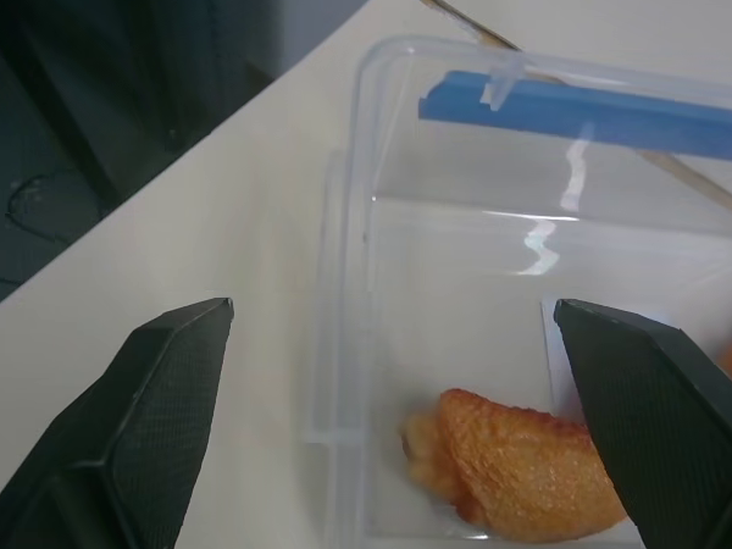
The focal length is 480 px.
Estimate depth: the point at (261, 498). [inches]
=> 6.2
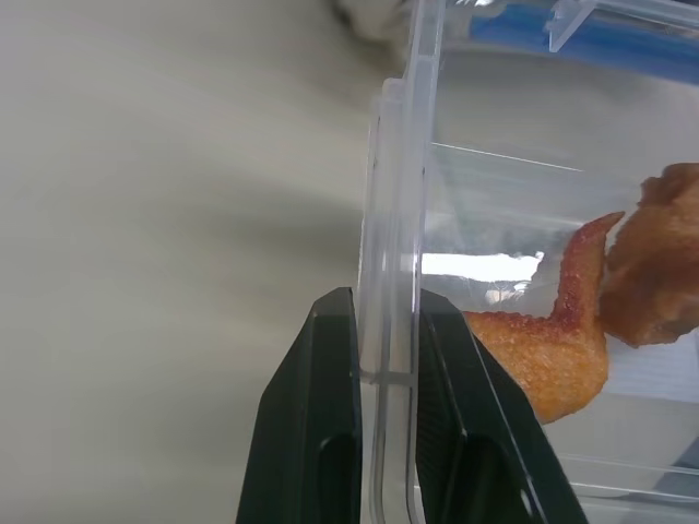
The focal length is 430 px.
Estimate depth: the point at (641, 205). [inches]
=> 5.5
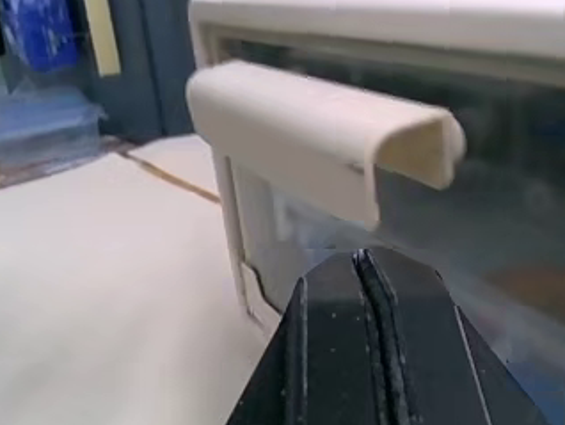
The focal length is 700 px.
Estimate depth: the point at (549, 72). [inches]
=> 6.6
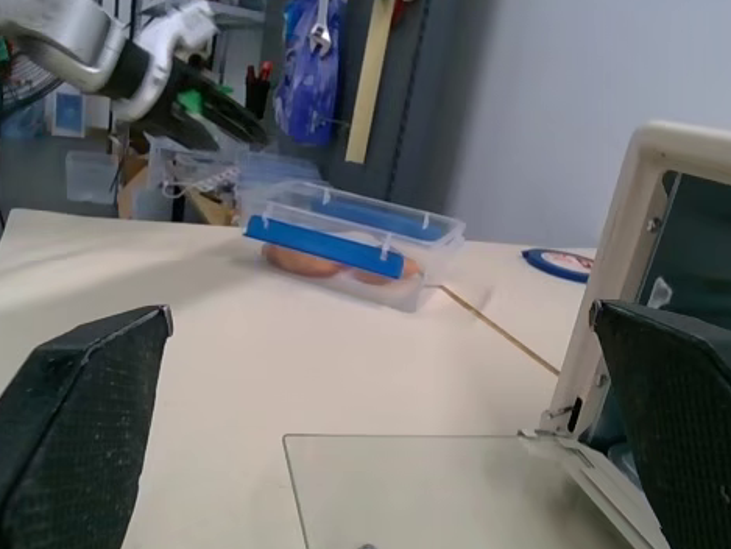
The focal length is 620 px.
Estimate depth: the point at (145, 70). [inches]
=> 17.8
